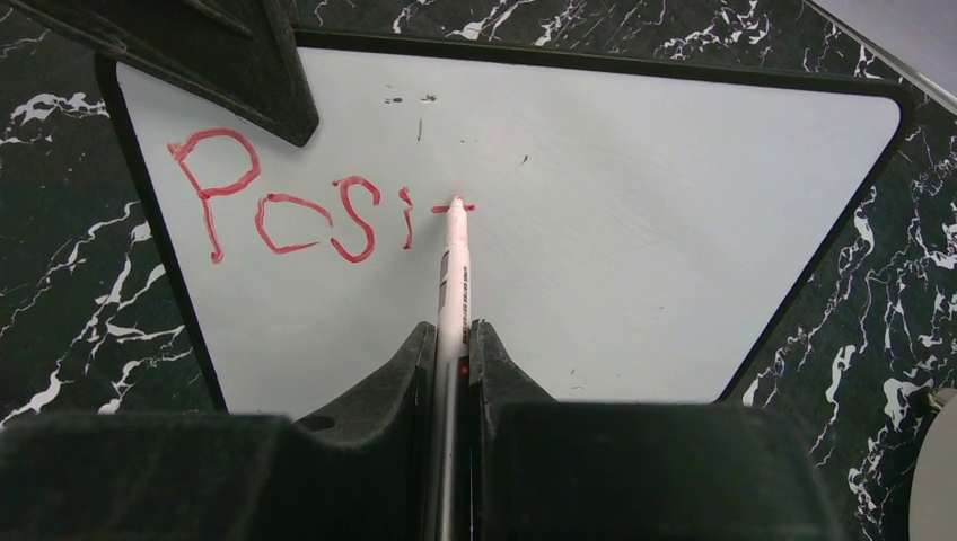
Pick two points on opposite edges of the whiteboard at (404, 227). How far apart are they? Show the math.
Real size ≈ 29.0 cm
Edges: (168, 236), (840, 212)
Size in the image = sqrt((840 - 168)^2 + (236 - 212)^2) = 672 px
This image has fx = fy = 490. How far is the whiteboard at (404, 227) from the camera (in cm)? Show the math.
Distance = focal length * real size / size in the image = 490 * 29.0 / 672 = 21.1 cm
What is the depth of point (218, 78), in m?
0.146
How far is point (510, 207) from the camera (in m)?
0.203
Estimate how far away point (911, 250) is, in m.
0.414
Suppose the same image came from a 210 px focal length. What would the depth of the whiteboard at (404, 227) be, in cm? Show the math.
Distance = focal length * real size / size in the image = 210 * 29.0 / 672 = 9.1 cm
